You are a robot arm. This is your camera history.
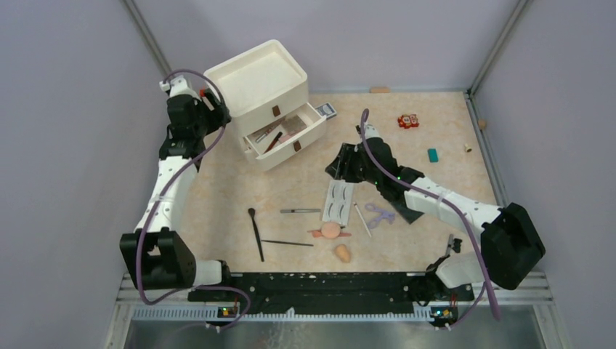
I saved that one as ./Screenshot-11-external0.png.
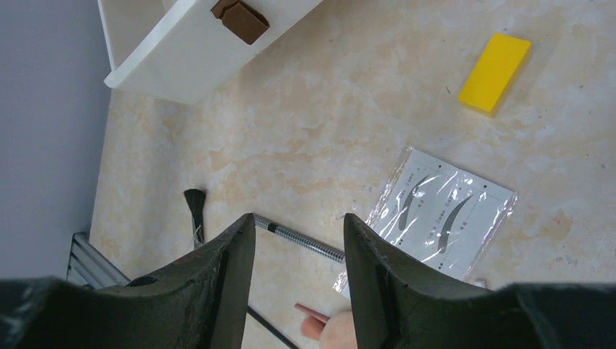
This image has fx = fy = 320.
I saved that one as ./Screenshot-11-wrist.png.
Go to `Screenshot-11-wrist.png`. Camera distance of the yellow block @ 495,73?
around 213 millimeters
